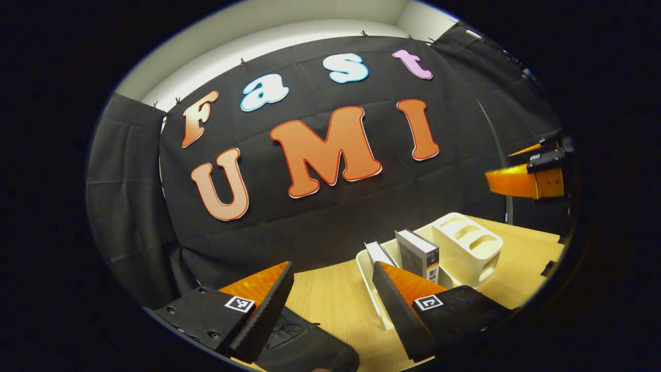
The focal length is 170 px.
Input: Which of the two, the surface at column 307, row 278 or the surface at column 356, row 293, is further from the camera?
Output: the surface at column 307, row 278
Input: Can you tell how far the surface at column 245, row 178 is from the camera (cm)?
Output: 60.4 cm
Input: Distance of the surface at column 287, row 172 from the lens (cm)?
Output: 60.5 cm
Input: How far back from the lens is the surface at column 260, row 123 (cm)?
Output: 57.6 cm
Input: What's the camera depth reading for the surface at column 360, row 206 (cm)?
Output: 63.7 cm
